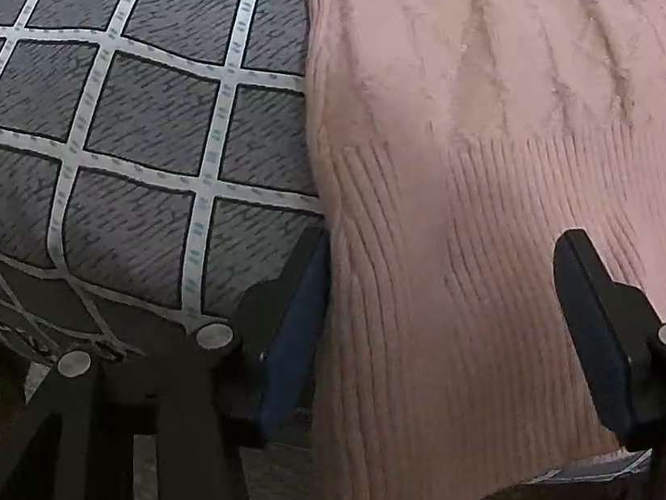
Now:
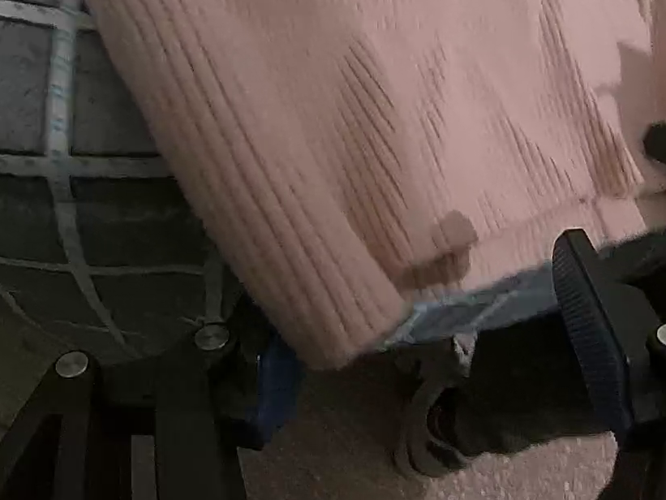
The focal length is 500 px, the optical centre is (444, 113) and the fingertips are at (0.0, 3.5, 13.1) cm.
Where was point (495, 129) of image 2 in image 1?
out of view
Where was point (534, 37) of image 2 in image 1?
out of view
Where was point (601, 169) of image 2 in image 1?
out of view
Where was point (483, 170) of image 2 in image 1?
out of view
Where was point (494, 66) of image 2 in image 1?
out of view
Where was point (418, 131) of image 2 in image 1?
out of view
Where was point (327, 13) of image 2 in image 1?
[593, 204]
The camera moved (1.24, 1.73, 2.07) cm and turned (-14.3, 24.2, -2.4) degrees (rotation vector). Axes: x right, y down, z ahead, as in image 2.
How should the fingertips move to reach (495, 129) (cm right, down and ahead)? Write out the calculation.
In image 1: out of view, so can't triangulate
Depth by eye ≈ 16.5 cm
Right of the camera = (x - centre x) · depth / focal length = (495 - 444) · 16.5 / 500 = 1.7 cm
Down from the camera = (y - centre y) · depth / focal length = (129 - 113) · 16.5 / 500 = 0.5 cm
Offset = (right, down, depth) - fingertips = (1.7, 0.5, 16.5) - (0.0, 3.5, 13.1) = (1.7, -3.0, 3.4) cm
Between the fingers? no
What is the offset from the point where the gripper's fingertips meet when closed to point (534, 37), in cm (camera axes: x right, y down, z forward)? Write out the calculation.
In image 1: out of view, so can't triangulate
Depth by eye ≈ 19.3 cm
Right of the camera = (x - centre x) · depth / focal length = (534 - 444) · 19.3 / 500 = 3.5 cm
Down from the camera = (y - centre y) · depth / focal length = (37 - 113) · 19.3 / 500 = -2.9 cm
Offset = (right, down, depth) - fingertips = (3.5, -2.9, 19.3) - (0.0, 3.5, 13.1) = (3.5, -6.4, 6.2) cm
Between the fingers? no
